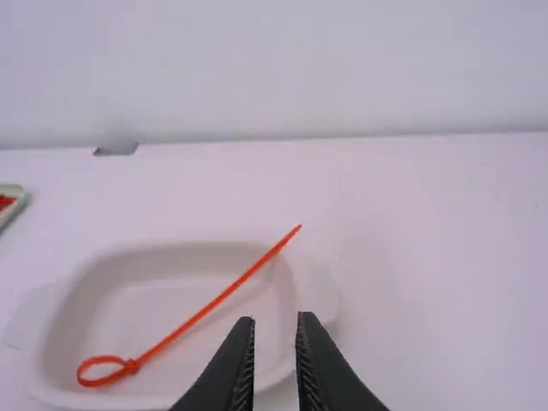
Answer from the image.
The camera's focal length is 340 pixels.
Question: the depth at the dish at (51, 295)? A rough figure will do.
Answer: Somewhere near 257 mm.

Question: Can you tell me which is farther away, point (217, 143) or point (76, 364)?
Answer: Point (217, 143) lies farther out.

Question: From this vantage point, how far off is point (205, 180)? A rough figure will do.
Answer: Around 457 mm.

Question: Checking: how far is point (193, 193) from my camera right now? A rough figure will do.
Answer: Roughly 434 mm from the viewpoint.

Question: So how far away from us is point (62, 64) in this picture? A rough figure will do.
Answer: 494 mm.

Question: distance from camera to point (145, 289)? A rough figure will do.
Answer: Estimated at 309 mm.

